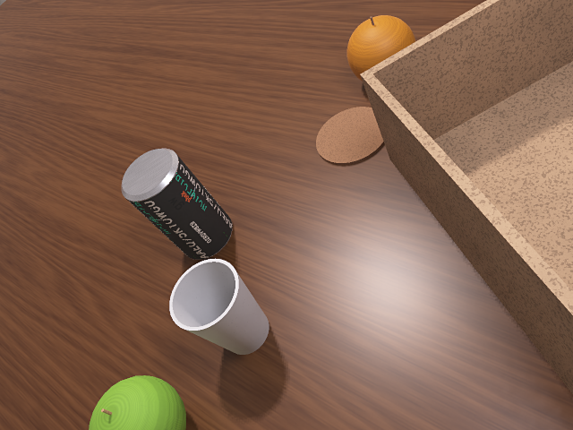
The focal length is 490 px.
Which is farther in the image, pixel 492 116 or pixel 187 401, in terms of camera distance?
pixel 492 116

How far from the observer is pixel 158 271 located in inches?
22.53

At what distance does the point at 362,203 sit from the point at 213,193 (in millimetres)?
197

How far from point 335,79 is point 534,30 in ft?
0.82

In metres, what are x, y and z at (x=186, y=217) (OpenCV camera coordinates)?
(-0.101, 0.002, 0.497)

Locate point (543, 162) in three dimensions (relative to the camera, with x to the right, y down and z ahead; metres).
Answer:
(0.237, -0.048, 0.454)

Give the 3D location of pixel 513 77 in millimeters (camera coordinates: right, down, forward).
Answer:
(229, -139, 496)

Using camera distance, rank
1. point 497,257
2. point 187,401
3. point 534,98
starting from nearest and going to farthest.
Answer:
point 497,257
point 187,401
point 534,98

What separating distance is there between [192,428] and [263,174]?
292 mm

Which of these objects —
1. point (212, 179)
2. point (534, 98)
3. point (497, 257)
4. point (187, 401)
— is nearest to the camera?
point (497, 257)

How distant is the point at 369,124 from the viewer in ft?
1.87

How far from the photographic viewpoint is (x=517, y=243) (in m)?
0.30

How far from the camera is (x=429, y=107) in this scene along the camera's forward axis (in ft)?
1.59

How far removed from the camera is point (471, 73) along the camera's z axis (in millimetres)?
474

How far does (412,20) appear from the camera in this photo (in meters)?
0.66

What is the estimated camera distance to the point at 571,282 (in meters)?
0.39

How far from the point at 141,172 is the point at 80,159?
353 mm

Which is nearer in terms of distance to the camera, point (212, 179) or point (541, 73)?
point (541, 73)

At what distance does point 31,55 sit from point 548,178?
111.3cm

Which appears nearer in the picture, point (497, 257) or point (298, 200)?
point (497, 257)

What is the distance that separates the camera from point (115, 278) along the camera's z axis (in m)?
0.59

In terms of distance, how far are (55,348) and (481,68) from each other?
54.9 cm

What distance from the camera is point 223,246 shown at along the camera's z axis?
1.797 feet
